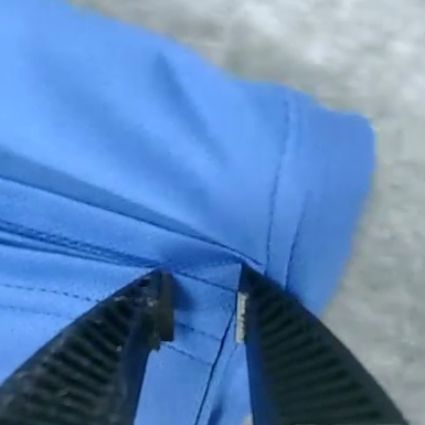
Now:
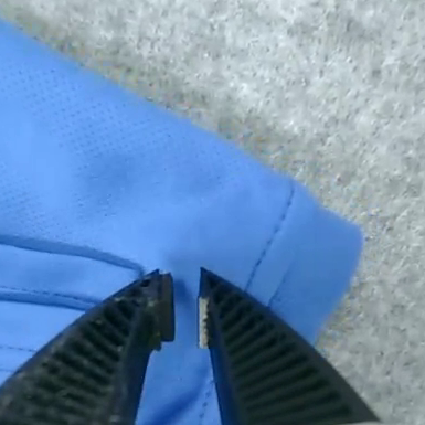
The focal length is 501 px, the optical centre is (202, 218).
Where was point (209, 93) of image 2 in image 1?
[220, 23]
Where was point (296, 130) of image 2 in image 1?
[322, 63]
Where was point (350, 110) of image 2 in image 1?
[387, 36]
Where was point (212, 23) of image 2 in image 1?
out of view
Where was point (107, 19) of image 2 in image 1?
out of view
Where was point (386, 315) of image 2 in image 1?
out of view
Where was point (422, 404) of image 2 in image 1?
out of view
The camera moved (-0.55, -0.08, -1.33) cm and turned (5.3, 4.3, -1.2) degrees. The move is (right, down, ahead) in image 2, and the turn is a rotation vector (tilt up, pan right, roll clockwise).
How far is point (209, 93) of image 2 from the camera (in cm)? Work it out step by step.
Match in image 1: (220, 23)
Lens distortion: small
With the camera's turn undone = (220, 23) rotated by (-5.3, -4.3, 1.2) degrees = (186, 75)
Parallax in x = 186 - 209 = -23 px
Pixels from centre = 186 - 202 = -16 px
Depth = (focal length * move right - pixels from centre * move ahead) / parallax = (501 * (-0.55) - (-16) * (-1.33)) / (-23) = (-275.55 - 21.28) / (-23) = -296.83 / (-23) = 12.9 cm
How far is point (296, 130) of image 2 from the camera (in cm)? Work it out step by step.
Match in image 1: (322, 63)
Lens distortion: small
With the camera's turn undone = (322, 63) rotated by (-5.3, -4.3, 1.2) degrees = (283, 116)
Parallax in y = 116 - 130 = -14 px
Pixels from centre = 116 - 218 = -102 px
Depth = (focal length * move down - pixels from centre * move ahead) / parallax = (501 * (-0.08) - (-102) * (-1.33)) / (-14) = (-40.08 - 135.66) / (-14) = -175.74 / (-14) = 12.6 cm
